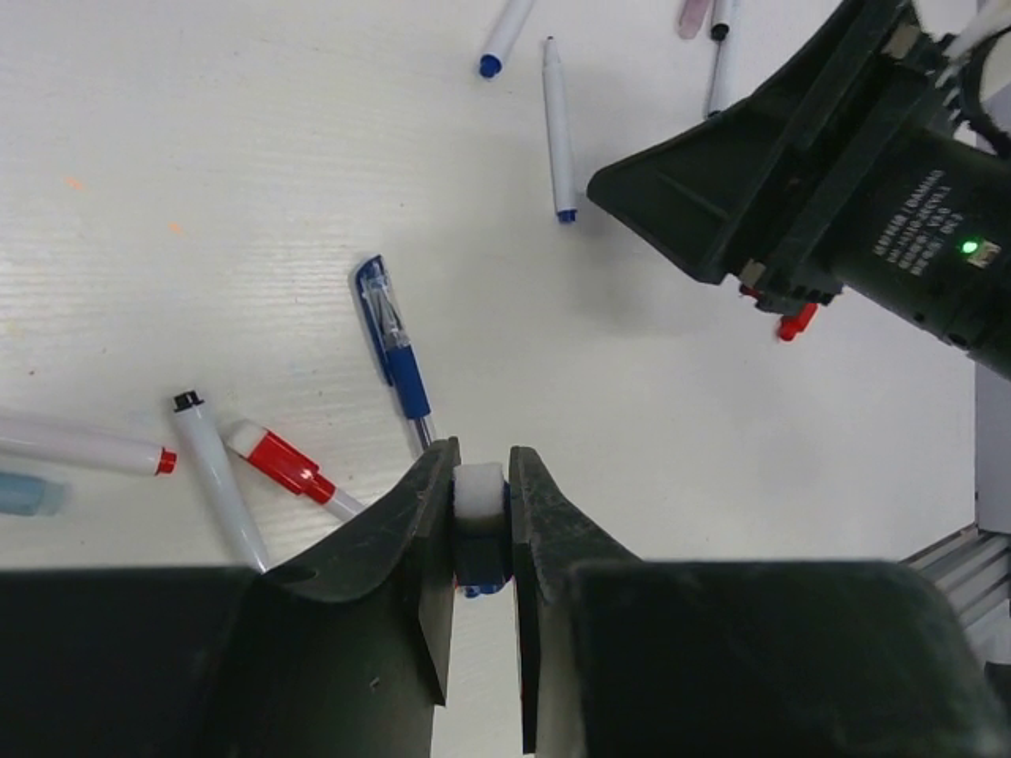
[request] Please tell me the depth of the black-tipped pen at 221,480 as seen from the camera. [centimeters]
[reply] 20.6cm
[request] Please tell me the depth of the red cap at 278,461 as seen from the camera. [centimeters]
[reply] 21.3cm
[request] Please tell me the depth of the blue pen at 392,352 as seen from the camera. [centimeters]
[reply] 24.1cm
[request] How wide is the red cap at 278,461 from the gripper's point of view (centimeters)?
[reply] 1.3cm
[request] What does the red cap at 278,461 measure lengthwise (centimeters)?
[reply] 3.3cm
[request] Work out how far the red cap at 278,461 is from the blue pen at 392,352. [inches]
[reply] 2.3in
